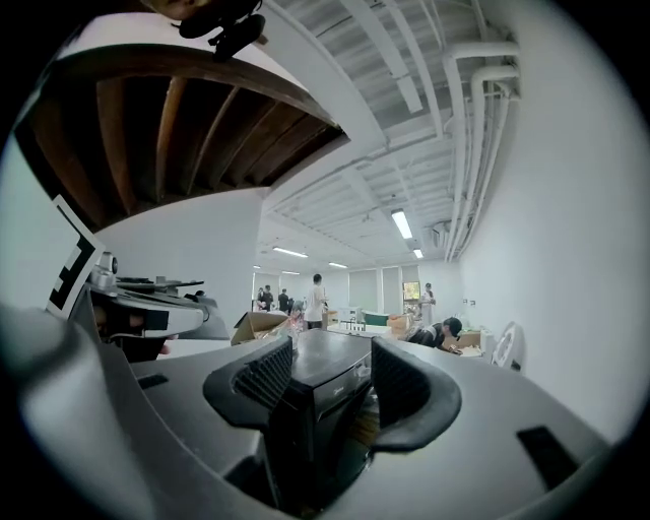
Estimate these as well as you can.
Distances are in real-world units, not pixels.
Please compute the straight-line distance between the point at (203, 276) and the point at (246, 186). Roughly is fine.
1.2 metres
What distance separates the point at (396, 235) from the camera? Roughly is fine.
3.5 metres
please estimate depth for the point at (246, 186)
Roughly is fine.
1.7 metres
Depth to the point at (203, 276), please. Roughly is fine.
1.4 metres
The point at (441, 223) is how far from the camera? Roughly is fine.
3.0 metres
Which sits closer to the camera, the point at (260, 276) or the point at (372, 204), in this frame?
the point at (372, 204)
What's the distance to the point at (324, 188) from the camera position? Roughly is fine.
2.3 metres
